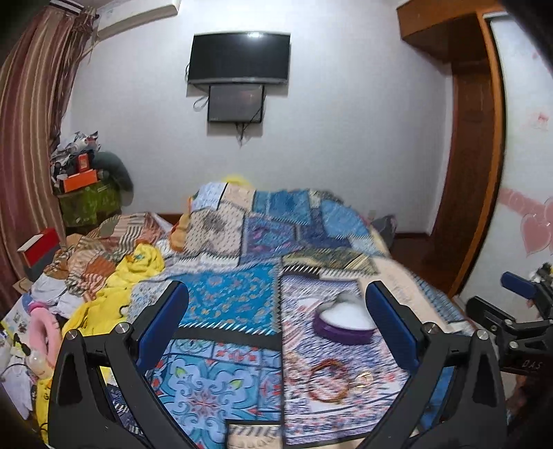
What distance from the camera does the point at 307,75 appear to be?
1.326 m

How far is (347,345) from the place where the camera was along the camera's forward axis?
270 millimetres

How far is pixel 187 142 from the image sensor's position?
56.65 inches

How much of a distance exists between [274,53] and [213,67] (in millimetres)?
450

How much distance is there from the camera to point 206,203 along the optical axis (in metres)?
0.786

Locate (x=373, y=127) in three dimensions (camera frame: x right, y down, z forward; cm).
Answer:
(81.0, -79.9, 152.6)

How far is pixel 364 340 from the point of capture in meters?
0.265

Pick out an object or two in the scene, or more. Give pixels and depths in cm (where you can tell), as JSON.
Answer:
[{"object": "TV", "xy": [238, 58], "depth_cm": 116.7}, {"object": "purple heart-shaped box", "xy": [345, 323], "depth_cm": 29.0}, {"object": "cluttered green stand", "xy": [86, 200]}, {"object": "patchwork bedspread", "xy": [227, 300], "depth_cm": 35.9}]

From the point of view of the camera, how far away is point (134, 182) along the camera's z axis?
1487mm

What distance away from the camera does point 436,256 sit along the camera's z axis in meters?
1.718

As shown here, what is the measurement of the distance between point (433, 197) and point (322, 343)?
2329 mm

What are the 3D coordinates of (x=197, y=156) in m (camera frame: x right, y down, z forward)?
(-0.606, -0.506, 1.495)

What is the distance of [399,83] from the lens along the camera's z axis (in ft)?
4.476

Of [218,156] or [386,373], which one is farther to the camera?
[218,156]

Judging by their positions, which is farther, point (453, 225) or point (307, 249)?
point (453, 225)

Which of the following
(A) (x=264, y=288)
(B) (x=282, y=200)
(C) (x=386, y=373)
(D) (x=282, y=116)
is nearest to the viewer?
(C) (x=386, y=373)

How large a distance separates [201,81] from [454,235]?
2541 mm

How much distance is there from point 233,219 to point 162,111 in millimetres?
1242
